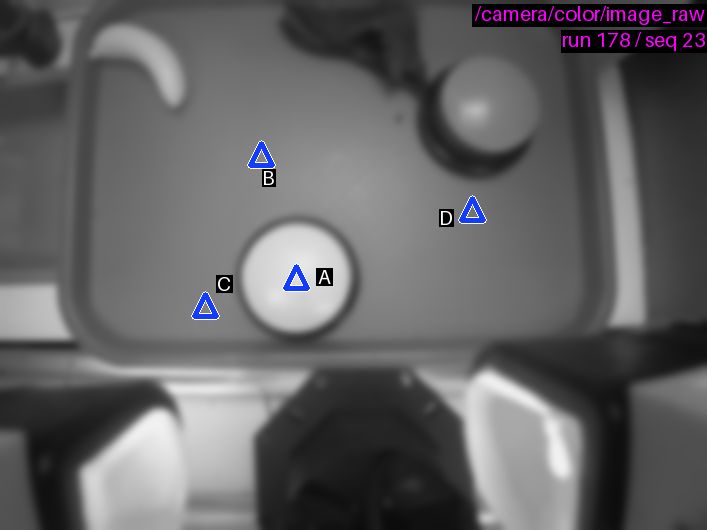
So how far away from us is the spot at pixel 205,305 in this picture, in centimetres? 27.6cm.
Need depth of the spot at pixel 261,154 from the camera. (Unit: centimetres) 28.5cm.
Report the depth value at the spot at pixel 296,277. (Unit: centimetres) 24.8cm.
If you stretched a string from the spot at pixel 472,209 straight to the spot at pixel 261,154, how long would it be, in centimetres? 16.5cm.
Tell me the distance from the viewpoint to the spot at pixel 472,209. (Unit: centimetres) 29.6cm.
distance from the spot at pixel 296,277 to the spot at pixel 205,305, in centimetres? 8.0cm.
